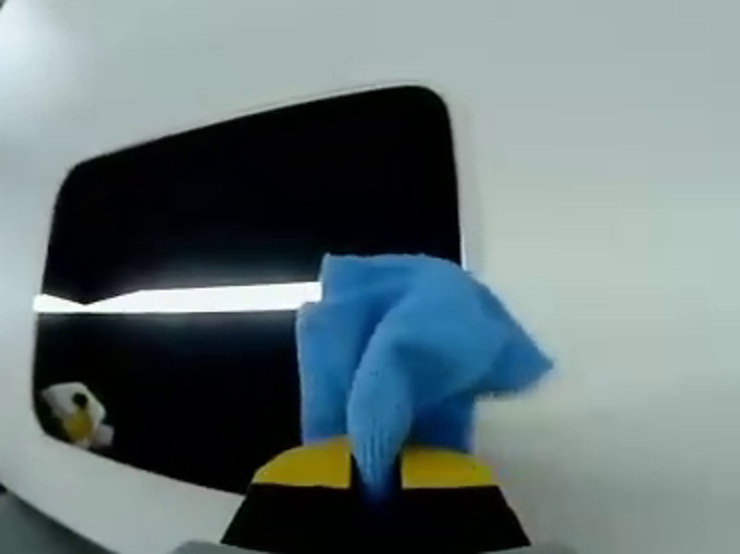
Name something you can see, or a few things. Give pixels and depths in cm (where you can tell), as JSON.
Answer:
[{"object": "mirror", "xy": [251, 213]}, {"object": "blue cleaning cloth", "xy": [405, 347], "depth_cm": 10.4}]

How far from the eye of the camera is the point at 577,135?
0.140m

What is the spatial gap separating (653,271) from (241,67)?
0.207 m

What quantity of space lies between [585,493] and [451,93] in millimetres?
157

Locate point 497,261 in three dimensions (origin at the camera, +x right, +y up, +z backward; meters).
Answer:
(0.043, 0.005, -0.139)

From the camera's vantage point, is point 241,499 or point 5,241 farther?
point 5,241

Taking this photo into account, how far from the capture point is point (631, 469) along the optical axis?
11.2cm

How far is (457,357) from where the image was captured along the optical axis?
0.340 feet

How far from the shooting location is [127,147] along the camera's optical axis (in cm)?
19.5

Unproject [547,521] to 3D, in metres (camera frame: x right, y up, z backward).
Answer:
(0.060, -0.082, -0.116)

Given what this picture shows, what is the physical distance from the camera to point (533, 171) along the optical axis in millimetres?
142

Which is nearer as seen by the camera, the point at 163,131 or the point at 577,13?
the point at 577,13

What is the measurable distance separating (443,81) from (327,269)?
0.093 metres

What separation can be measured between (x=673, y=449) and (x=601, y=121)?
0.124m

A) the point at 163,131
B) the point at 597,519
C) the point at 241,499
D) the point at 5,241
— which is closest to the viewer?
the point at 597,519

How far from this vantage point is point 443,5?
0.168m

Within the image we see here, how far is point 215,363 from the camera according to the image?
153 millimetres

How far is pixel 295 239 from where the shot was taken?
0.509 feet
